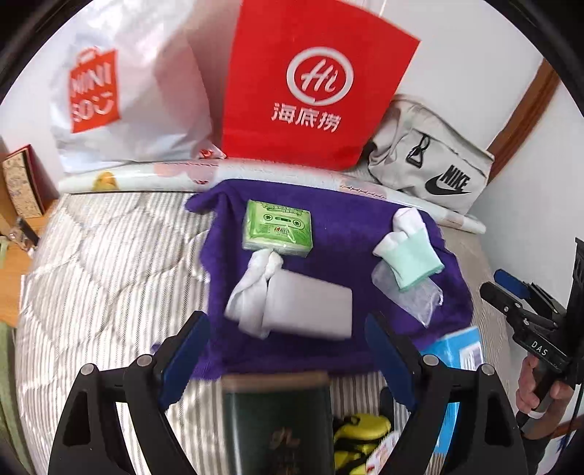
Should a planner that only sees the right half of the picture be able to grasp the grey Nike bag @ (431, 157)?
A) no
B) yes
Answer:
B
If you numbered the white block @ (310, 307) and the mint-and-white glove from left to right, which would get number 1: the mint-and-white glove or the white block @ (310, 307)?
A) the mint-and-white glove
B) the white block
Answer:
B
